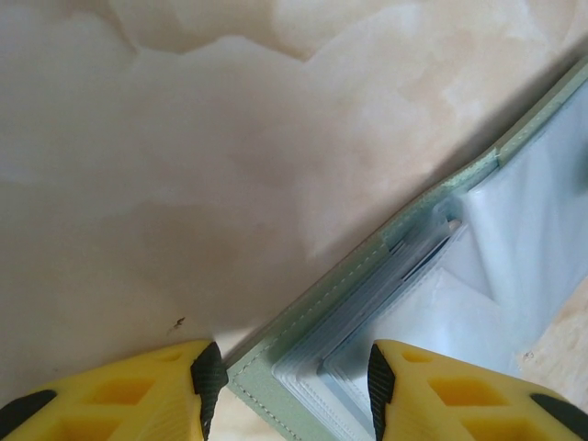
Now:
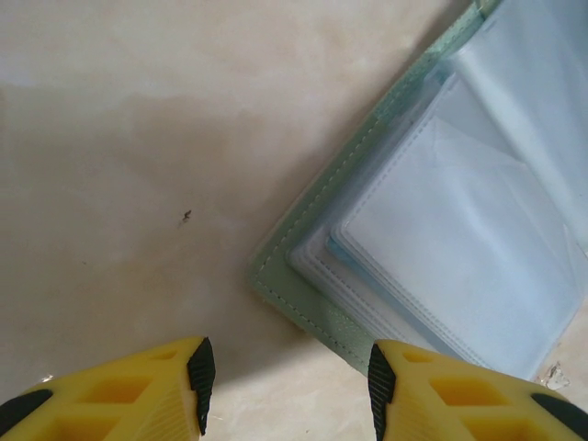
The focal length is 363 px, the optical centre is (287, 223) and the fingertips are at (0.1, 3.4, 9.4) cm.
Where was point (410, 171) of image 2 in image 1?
[404, 308]
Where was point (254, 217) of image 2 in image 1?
[247, 325]
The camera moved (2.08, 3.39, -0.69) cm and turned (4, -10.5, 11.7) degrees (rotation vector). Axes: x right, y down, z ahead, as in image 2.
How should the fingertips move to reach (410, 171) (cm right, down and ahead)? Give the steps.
Match in image 1: (404, 308)
Lens distortion: small
Without the rotation = (404, 308) rotated by (-4, 10.5, -11.7) degrees = (505, 308)
Shift in y = 308 - 171 = 137 px
Pixels from centre = 308 - 223 = 85 px
Depth = (focal length * move down - pixels from centre * move ahead) / shift = (363 * 3.39 - 85 * (-0.69)) / 137 = (1230.57 - (-58.65)) / 137 = 1289.22 / 137 = 9.4 cm
Right of the camera = (x - centre x) * depth / focal length = (410 - 287) * 9.4 / 363 = 3.2 cm
Down from the camera = (y - centre y) * depth / focal length = (171 - 223) * 9.4 / 363 = -1.3 cm
Offset = (right, down, depth) - fingertips = (3.2, -1.3, 9.4) - (0.1, 3.4, 9.4) = (3.1, -4.7, 0.0) cm
Between the fingers? no
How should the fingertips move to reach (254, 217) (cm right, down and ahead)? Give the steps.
Match in image 1: (247, 325)
Lens distortion: small
Without the rotation = (247, 325) rotated by (-4, 10.5, -11.7) degrees = (338, 352)
Shift in y = 352 - 217 = 135 px
Pixels from centre = 352 - 223 = 129 px
Depth = (focal length * move down - pixels from centre * move ahead) / shift = (363 * 3.39 - 129 * (-0.69)) / 135 = (1230.57 - (-89.01)) / 135 = 1319.58 / 135 = 9.8 cm
Right of the camera = (x - centre x) * depth / focal length = (254 - 287) * 9.8 / 363 = -0.9 cm
Down from the camera = (y - centre y) * depth / focal length = (217 - 223) * 9.8 / 363 = -0.2 cm
Offset = (right, down, depth) - fingertips = (-0.9, -0.2, 9.8) - (0.1, 3.4, 9.4) = (-1.0, -3.6, 0.4) cm
Between the fingers? no
